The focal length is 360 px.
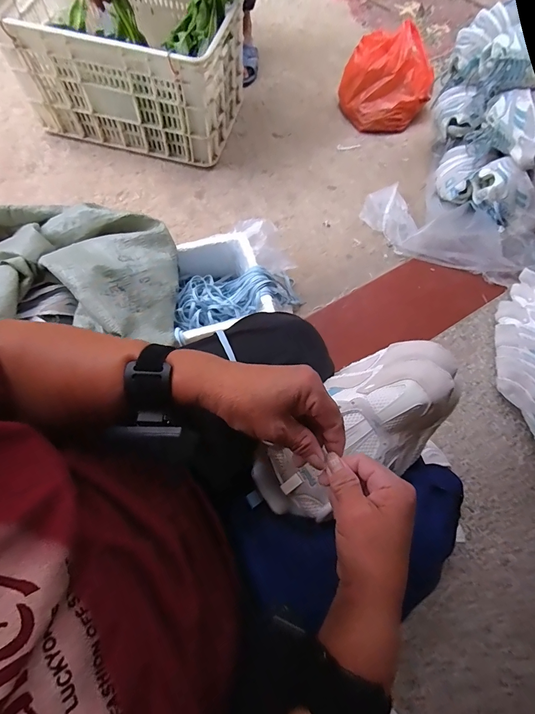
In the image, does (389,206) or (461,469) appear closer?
(461,469)

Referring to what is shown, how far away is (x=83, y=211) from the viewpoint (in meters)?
0.78

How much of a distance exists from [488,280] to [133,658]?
111.5 cm

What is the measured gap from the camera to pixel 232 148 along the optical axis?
1.19 metres

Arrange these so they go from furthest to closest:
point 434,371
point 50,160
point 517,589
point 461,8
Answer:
point 461,8, point 50,160, point 517,589, point 434,371

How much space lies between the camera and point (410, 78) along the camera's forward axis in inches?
45.35

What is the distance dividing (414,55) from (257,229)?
866mm

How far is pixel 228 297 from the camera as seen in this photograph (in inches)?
32.72

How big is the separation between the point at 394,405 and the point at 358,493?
124mm

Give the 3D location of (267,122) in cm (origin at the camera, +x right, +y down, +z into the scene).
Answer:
(0.1, -78.4, 120.1)

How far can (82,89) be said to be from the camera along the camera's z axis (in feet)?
3.32

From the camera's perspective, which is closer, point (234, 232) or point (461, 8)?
point (234, 232)

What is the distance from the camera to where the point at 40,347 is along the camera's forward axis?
286 millimetres

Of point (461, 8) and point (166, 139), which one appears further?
point (461, 8)

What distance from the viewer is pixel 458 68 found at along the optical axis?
38.52 inches

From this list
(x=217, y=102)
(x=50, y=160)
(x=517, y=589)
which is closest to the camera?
(x=517, y=589)

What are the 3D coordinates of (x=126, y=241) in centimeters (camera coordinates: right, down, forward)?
(-29.9, -24.4, 76.1)

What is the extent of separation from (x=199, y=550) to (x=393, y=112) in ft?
4.49

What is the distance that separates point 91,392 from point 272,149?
1137 millimetres

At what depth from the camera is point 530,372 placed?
2.693ft

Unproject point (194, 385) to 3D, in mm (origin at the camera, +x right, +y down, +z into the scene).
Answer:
(-56, 22, 278)

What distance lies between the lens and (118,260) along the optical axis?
73.5 centimetres

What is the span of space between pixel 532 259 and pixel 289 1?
1.41m
